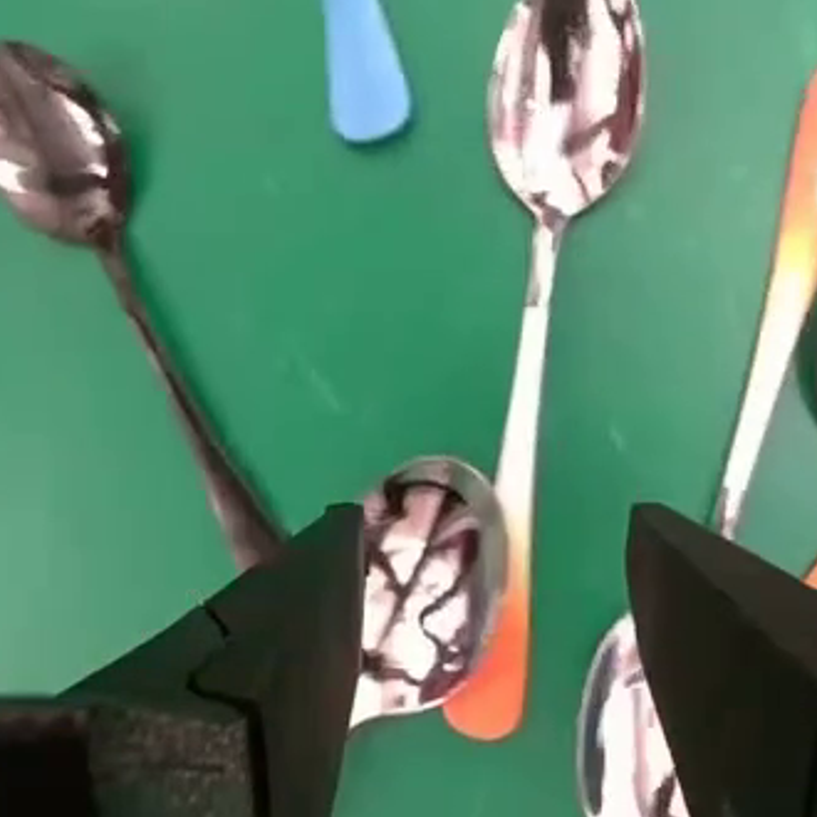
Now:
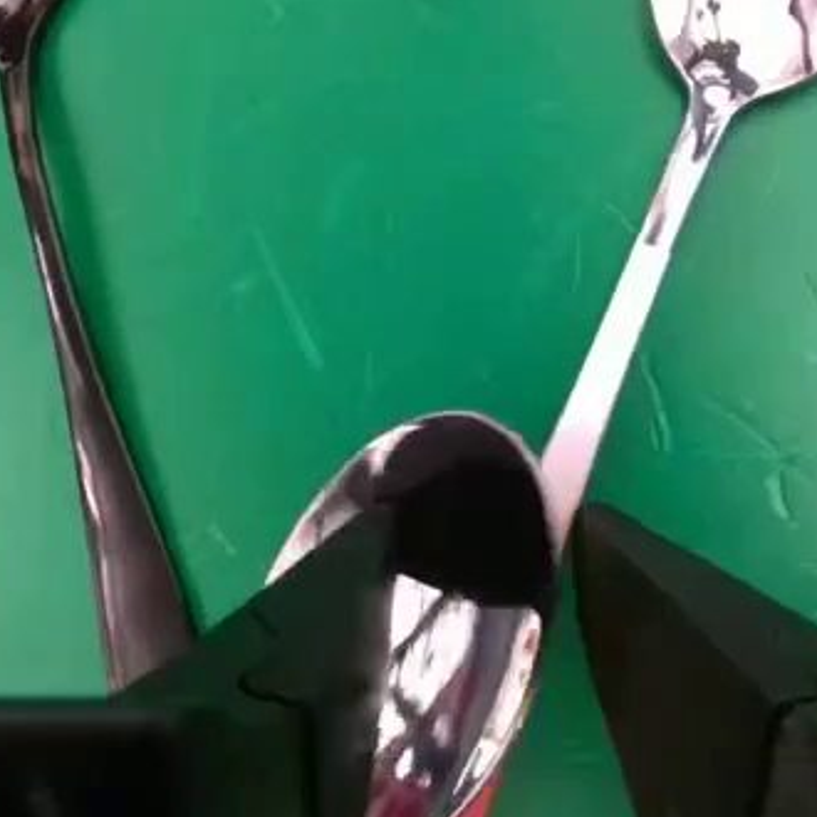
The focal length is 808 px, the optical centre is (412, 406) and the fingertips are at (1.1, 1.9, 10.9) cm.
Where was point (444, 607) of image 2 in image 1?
[432, 556]
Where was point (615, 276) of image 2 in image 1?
[518, 330]
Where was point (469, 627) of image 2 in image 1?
[454, 570]
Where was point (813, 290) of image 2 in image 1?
[626, 316]
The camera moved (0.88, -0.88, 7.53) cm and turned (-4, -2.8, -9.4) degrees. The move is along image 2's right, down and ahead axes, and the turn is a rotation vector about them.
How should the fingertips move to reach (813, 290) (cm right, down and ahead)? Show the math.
Same point in image 1: (626, 316)
Lens distortion: small
With the camera's turn undone = (626, 316) rotated by (4, 2.8, 9.4) degrees = (688, 297)
Disparity in x = 688 - 813 = -125 px
Pixels from centre = 688 - 412 = 276 px
Depth = (focal length × move right - pixels from centre × move ahead) / disparity = (808 × 0.88 - 276 × 7.53) / (-125) = (711.04 - 2078.28) / (-125) = -1367.24 / (-125) = 10.9 cm
Right of the camera = (x - centre x) × depth / focal length = (813 - 412) × 10.9 / 808 = 5.4 cm
Down from the camera = (y - centre y) × depth / focal length = (290 - 406) × 10.9 / 808 = -1.6 cm
Offset = (right, down, depth) - fingertips = (5.4, -1.6, 10.9) - (1.1, 1.9, 10.9) = (4.3, -3.5, 0.0) cm
Would the fingertips close on that exact spot? no
